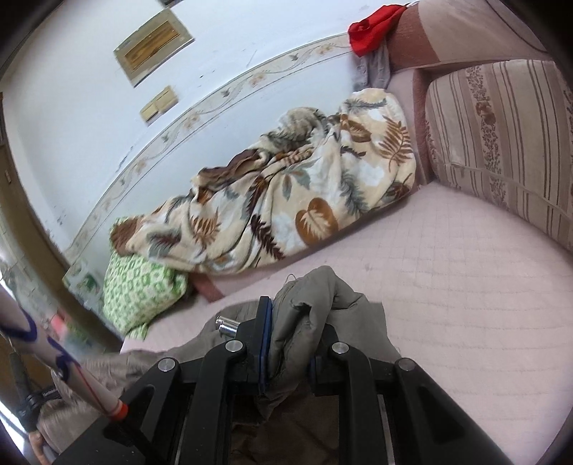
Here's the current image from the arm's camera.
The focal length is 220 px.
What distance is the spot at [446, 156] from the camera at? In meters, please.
0.436
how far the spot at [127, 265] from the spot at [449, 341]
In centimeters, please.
91.6
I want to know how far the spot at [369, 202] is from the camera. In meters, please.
0.513
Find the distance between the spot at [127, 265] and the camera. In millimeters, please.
656
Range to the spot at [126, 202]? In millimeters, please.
820
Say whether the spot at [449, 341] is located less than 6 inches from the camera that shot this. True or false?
false
